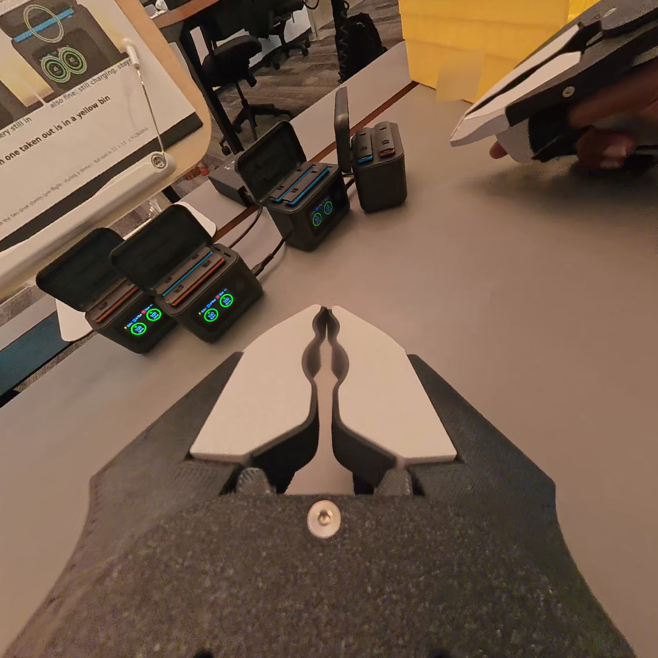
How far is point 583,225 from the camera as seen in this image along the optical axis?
8.23 inches

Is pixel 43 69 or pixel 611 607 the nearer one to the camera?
pixel 611 607

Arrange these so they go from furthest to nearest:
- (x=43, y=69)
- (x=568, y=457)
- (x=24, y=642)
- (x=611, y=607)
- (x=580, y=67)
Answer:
(x=43, y=69)
(x=580, y=67)
(x=568, y=457)
(x=611, y=607)
(x=24, y=642)

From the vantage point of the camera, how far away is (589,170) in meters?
0.24

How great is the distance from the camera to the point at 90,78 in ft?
0.75

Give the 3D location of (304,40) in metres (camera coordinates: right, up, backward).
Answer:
(-0.323, 3.755, -3.590)

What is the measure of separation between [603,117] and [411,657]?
0.29 metres

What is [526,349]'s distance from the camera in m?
0.17

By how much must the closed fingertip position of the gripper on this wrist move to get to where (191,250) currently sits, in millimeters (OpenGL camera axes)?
(-126, 63, -112)

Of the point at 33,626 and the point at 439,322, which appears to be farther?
the point at 439,322

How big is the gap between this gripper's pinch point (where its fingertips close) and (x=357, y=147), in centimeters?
20.4

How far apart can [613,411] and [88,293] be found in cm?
39.6

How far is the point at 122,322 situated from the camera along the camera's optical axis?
245 mm

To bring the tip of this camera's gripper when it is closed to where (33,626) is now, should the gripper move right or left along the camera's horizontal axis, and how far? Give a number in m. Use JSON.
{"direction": "left", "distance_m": 0.042}

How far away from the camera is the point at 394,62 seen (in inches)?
19.99

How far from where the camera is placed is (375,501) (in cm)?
5.2

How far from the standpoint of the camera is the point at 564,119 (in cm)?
19.1

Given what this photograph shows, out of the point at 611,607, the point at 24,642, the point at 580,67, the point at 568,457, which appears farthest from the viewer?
the point at 580,67

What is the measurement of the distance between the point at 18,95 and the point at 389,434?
1.171ft

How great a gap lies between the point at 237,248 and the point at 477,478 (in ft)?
1.08

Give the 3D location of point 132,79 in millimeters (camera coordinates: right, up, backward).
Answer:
(-170, 216, -239)

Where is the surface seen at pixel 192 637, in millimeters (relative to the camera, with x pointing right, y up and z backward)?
(-18, -41, -37)

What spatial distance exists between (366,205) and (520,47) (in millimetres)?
199

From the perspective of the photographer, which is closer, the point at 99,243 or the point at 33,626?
the point at 33,626

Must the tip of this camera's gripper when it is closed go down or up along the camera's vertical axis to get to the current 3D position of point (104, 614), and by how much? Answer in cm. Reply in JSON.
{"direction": "down", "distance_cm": 4.9}

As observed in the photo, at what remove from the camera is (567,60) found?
0.17 m

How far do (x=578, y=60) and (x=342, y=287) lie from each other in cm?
20.4
